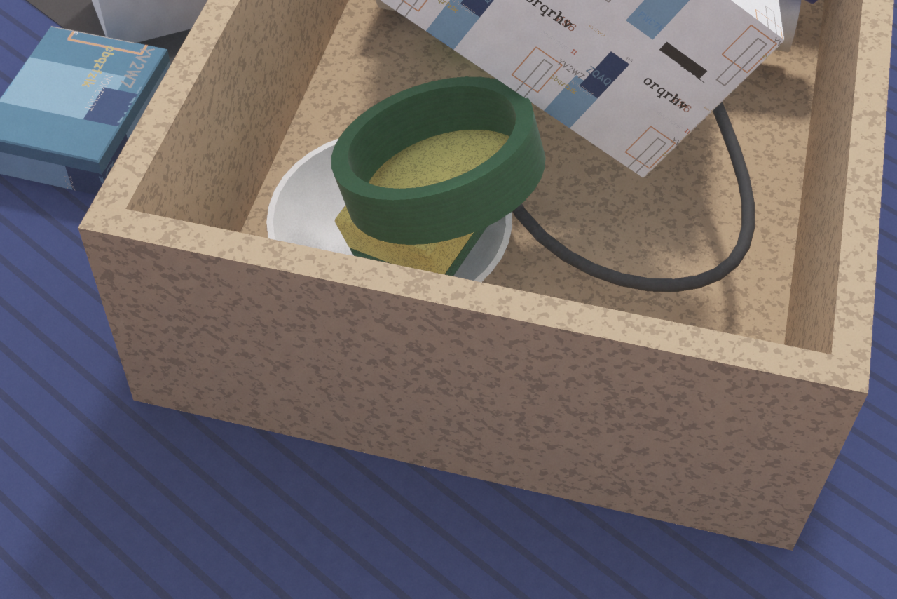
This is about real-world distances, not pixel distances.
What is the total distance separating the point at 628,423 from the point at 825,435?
74 millimetres

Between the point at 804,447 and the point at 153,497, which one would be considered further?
the point at 153,497

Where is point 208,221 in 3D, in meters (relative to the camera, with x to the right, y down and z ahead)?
(-0.112, -0.036, 0.603)

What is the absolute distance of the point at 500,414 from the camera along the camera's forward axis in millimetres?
527

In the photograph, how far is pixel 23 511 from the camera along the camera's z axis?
55.9 centimetres

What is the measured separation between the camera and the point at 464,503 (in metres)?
0.56

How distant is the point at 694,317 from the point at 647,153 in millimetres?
92

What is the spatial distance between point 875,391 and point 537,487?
0.17 metres

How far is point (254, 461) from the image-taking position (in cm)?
57.6

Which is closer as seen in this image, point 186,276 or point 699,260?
point 186,276

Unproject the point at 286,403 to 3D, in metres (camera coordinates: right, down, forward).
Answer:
(-0.070, 0.045, 0.563)

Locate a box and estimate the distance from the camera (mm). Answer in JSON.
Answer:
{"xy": [76, 107], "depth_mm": 672}

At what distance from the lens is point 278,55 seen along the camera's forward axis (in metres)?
0.66

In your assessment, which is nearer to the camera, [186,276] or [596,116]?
[186,276]

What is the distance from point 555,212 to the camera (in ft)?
2.18

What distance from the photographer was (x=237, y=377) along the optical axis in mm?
556

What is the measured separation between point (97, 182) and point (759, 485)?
361mm

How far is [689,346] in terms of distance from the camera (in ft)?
1.54
